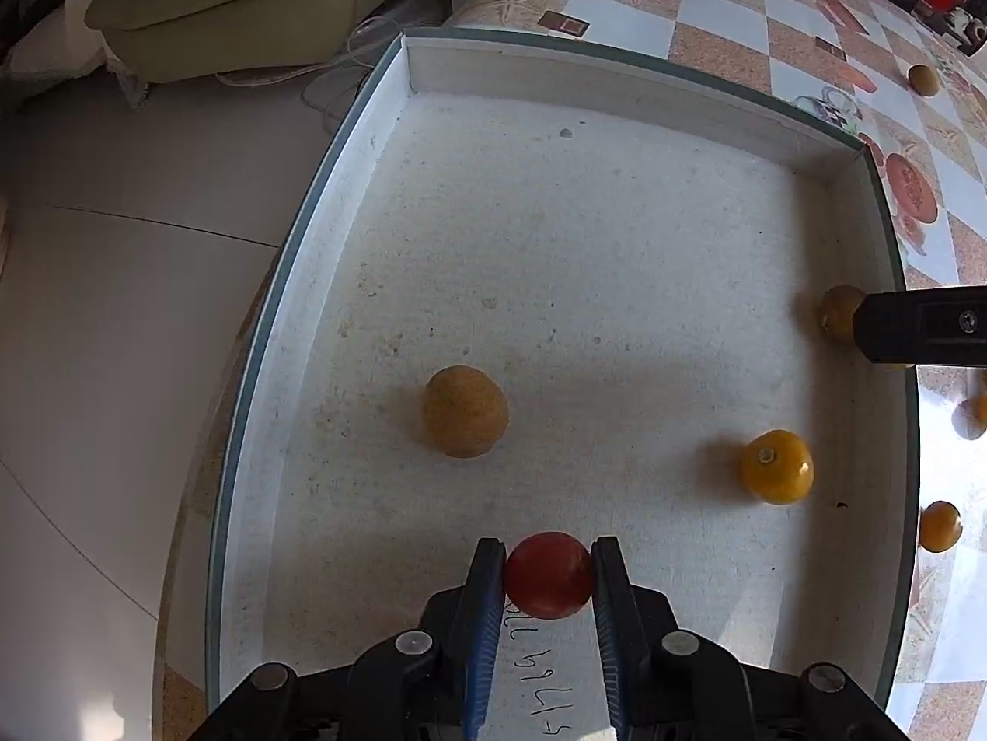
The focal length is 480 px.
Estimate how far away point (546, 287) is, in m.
0.157
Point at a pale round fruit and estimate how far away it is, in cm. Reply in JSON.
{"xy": [464, 404], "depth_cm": 12.5}
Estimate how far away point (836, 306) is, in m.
0.154
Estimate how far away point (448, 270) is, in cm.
15.6
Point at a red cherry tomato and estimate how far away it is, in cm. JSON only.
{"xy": [550, 579], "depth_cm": 11.0}
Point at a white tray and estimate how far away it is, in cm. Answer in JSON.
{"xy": [623, 235], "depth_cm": 16.4}
